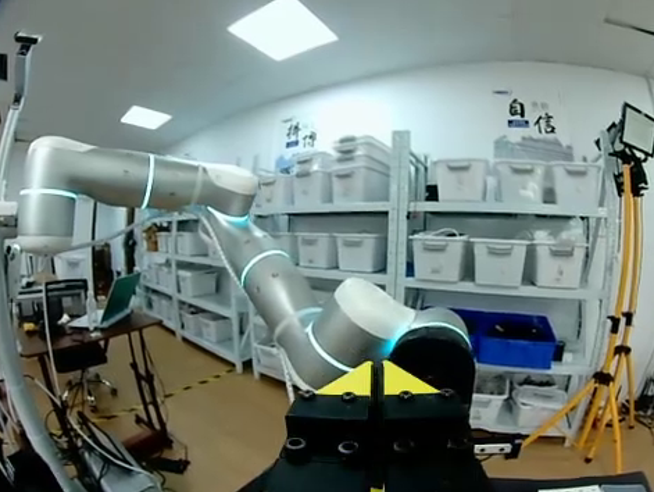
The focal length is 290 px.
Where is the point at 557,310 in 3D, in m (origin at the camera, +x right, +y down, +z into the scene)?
(1.500, 0.423, 1.457)

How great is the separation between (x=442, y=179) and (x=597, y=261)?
117.5cm

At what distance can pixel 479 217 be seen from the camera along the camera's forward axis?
169.2cm

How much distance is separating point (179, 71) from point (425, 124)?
230.7cm

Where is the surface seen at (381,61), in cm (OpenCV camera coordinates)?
(37.8, -152.5, 205.0)

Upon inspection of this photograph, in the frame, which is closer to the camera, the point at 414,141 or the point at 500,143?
the point at 500,143

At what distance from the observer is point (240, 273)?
1.620ft

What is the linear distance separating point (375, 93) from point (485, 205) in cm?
150.7

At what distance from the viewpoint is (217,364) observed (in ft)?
7.973

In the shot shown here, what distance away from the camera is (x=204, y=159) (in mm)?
3559

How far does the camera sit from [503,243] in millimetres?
1183

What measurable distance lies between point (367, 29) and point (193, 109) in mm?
2316

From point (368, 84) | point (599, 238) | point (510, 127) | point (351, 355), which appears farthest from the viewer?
point (368, 84)

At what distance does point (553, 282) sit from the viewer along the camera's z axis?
109.0 cm

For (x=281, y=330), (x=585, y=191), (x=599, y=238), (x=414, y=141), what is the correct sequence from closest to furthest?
1. (x=281, y=330)
2. (x=585, y=191)
3. (x=599, y=238)
4. (x=414, y=141)

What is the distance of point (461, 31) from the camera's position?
1.459 meters

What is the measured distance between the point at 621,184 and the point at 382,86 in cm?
198.6

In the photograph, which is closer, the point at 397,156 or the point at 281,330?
the point at 281,330

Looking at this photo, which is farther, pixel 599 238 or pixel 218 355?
pixel 218 355

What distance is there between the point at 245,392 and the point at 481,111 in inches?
107.93

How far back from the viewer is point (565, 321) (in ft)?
4.638

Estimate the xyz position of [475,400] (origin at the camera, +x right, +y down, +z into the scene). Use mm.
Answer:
(773, 845, 1274)

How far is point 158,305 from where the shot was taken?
335.9 centimetres
